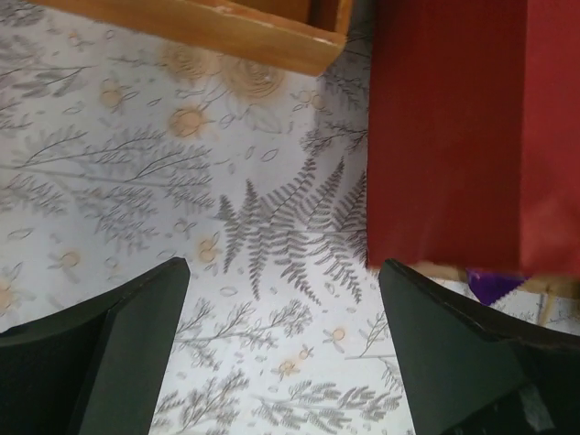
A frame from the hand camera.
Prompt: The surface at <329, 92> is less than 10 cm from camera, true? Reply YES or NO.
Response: NO

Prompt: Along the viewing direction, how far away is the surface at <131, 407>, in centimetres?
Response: 9.8 cm from the camera.

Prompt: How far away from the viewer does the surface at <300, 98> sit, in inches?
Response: About 9.3 in.

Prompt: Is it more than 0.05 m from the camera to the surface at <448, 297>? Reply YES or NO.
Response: YES

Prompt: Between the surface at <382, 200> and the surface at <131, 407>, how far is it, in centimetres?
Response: Around 17.4 cm.

